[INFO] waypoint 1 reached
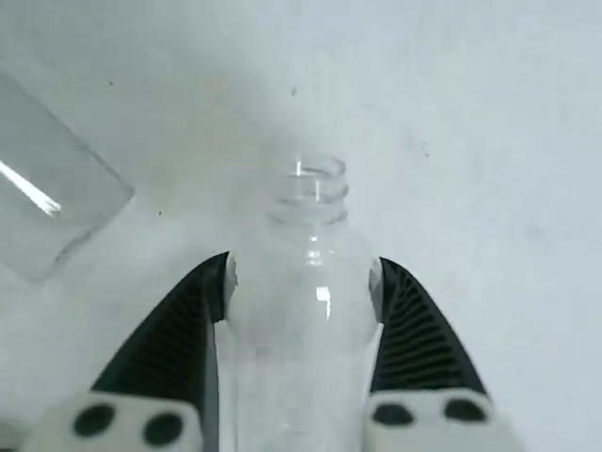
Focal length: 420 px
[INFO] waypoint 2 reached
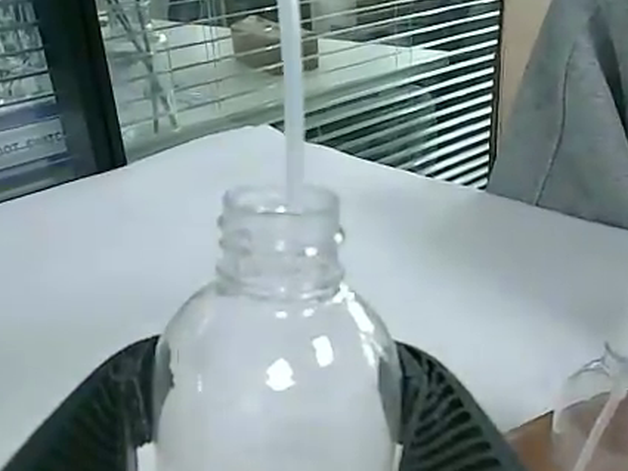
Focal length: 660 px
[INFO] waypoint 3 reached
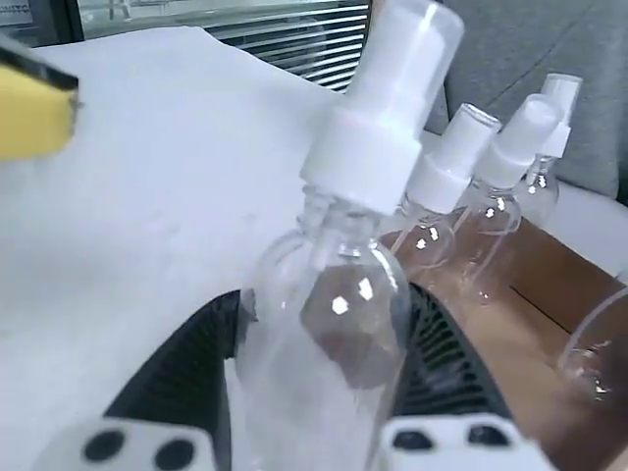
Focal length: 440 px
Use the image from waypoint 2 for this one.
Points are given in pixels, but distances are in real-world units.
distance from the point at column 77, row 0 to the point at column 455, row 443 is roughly 0.868 m
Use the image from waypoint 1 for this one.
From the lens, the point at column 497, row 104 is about 0.159 m away.
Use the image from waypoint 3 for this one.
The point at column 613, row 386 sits 0.265 m from the camera.
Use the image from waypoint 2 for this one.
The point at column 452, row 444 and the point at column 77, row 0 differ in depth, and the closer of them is the point at column 452, row 444.
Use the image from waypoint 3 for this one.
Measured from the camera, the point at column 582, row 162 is 0.431 m away.
